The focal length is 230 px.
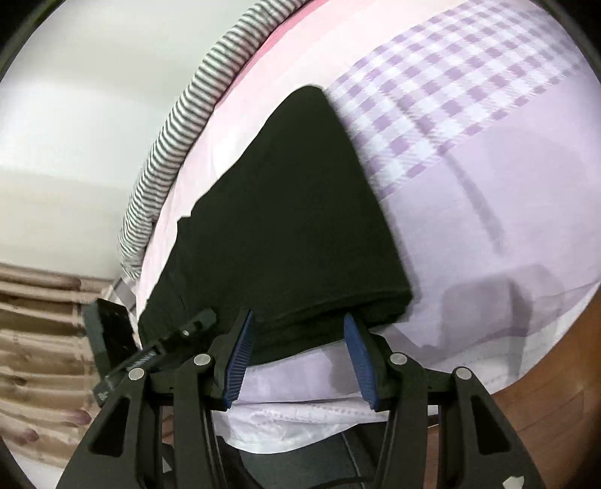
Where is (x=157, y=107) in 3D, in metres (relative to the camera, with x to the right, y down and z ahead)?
(-0.389, -0.404, 0.447)

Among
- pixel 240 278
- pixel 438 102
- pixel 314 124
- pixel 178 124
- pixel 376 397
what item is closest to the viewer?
pixel 376 397

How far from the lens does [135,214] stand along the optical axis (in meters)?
0.51

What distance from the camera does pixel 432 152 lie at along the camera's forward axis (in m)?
0.12

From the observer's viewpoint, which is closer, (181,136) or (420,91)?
(420,91)

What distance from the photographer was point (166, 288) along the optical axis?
0.34 m

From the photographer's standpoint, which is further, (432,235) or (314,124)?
(314,124)

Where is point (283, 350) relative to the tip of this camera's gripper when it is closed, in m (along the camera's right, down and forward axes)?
(-0.013, 0.036, 0.037)

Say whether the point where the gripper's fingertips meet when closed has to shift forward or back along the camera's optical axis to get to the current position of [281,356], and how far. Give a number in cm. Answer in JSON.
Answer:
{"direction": "forward", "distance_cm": 3.9}

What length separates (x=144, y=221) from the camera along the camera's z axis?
534 millimetres

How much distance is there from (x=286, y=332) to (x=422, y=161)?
0.15m

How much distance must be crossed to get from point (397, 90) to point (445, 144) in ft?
0.22

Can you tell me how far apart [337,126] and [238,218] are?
0.12 m

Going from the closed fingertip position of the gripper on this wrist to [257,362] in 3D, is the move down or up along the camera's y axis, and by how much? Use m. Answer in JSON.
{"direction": "down", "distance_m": 0.055}

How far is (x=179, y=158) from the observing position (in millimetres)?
454

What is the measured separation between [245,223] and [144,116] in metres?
0.58

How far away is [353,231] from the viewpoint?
0.446 feet

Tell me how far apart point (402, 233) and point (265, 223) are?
10.6cm

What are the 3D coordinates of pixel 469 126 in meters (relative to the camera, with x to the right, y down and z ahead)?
(0.107, -0.081, 0.099)

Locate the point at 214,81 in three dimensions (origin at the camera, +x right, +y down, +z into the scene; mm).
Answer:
(-171, -352, 347)

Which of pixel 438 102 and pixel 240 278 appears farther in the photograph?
pixel 240 278

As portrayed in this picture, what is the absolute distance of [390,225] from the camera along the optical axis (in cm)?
13.5

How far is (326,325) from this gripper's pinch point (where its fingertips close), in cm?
2.3

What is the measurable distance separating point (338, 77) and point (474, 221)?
0.18 m

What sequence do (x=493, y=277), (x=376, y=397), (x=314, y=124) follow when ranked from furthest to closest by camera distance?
(x=314, y=124) > (x=493, y=277) > (x=376, y=397)

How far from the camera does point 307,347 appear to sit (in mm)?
156

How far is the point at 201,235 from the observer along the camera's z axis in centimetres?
26.6
